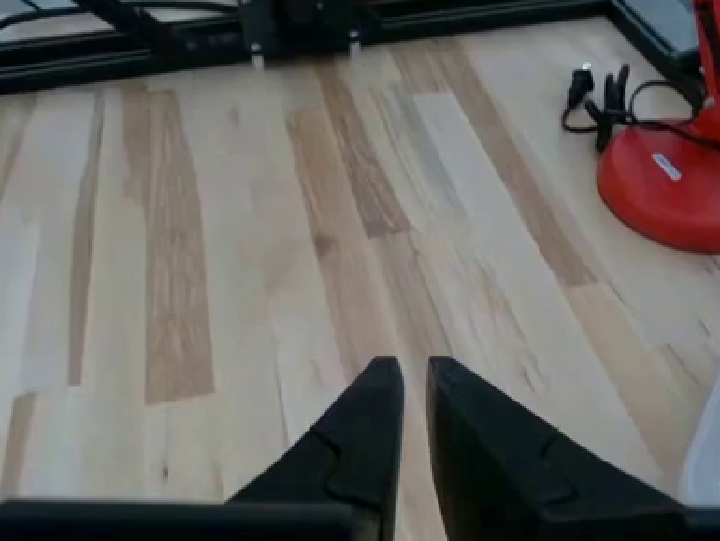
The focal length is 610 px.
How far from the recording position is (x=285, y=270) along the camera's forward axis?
18.77 inches

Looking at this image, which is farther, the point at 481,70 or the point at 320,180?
the point at 481,70

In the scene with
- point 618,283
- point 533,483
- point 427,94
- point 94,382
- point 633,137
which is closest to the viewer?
point 533,483

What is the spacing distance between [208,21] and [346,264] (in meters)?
0.39

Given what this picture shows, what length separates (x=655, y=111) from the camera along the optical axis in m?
0.60

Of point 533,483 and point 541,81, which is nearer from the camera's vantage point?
point 533,483

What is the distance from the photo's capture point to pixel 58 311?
453mm

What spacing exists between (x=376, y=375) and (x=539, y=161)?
500mm

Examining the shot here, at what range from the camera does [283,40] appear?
65.6 cm

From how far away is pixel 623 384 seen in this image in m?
0.41

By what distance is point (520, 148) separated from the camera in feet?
1.86

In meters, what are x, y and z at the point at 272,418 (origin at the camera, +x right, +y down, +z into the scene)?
(-0.057, 0.096, 0.396)

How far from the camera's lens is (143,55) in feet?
2.16

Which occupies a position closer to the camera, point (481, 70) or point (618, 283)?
point (618, 283)

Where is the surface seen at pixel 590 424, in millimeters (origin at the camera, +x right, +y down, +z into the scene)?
(148, 99, 391)

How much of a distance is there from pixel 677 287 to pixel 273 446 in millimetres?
320

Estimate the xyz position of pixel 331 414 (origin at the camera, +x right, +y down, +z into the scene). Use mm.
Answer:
(-4, 19, 79)

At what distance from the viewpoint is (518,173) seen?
546 millimetres

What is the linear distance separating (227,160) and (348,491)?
20.98 inches

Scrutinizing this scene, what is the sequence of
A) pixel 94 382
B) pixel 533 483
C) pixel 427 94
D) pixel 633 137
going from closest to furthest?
pixel 533 483, pixel 94 382, pixel 633 137, pixel 427 94

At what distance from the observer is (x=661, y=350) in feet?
1.40

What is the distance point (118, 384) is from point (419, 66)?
1.475ft

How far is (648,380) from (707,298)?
0.10 metres
